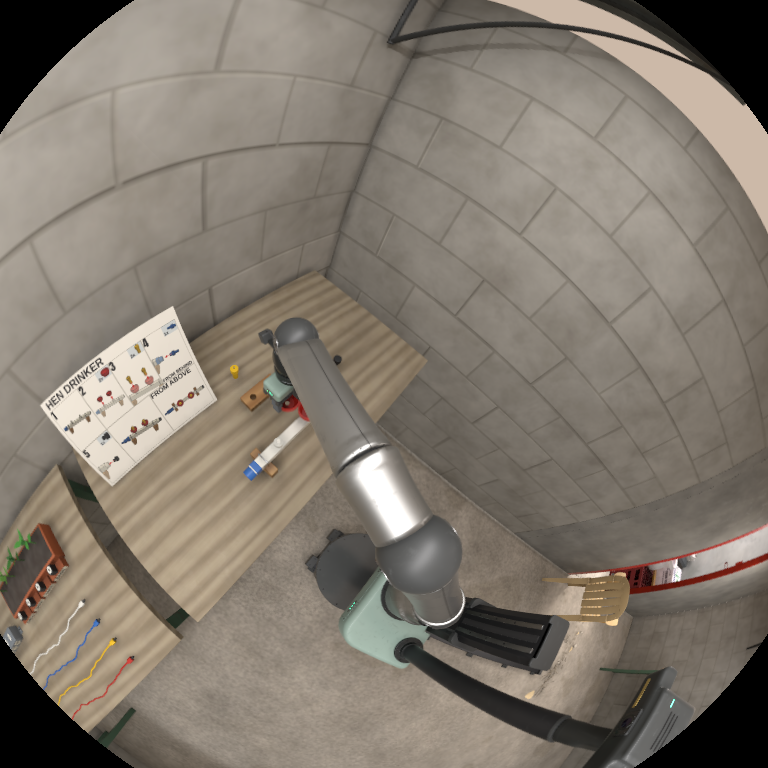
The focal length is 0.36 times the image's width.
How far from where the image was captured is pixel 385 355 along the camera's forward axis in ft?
3.27

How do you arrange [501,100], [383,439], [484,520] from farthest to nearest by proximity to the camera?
1. [484,520]
2. [501,100]
3. [383,439]

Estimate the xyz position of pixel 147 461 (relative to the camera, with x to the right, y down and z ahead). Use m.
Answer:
(-0.637, 0.209, 0.531)

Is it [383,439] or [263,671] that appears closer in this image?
[383,439]

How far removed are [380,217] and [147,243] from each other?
783 millimetres

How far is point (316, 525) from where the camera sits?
135.2cm

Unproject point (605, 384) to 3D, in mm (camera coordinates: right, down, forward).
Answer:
(797, 2, 771)

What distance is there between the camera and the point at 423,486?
1693 millimetres

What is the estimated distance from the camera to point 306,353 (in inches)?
14.53

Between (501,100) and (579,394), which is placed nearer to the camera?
(501,100)

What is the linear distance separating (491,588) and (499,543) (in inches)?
13.60

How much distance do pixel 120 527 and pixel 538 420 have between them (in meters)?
1.51

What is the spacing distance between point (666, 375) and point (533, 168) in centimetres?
79.3

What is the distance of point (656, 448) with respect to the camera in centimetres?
72.6

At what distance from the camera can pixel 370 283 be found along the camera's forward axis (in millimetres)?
1132

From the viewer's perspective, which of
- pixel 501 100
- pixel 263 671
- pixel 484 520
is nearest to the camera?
pixel 501 100

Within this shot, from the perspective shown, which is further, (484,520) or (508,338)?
(484,520)

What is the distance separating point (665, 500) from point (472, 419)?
1.19m

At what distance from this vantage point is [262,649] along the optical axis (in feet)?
2.84

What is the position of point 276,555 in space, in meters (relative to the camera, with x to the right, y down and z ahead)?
(-0.569, 0.907, 1.189)

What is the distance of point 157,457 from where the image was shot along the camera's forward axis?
0.55 m

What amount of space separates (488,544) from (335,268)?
1.97 m

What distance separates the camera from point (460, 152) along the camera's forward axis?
602 mm
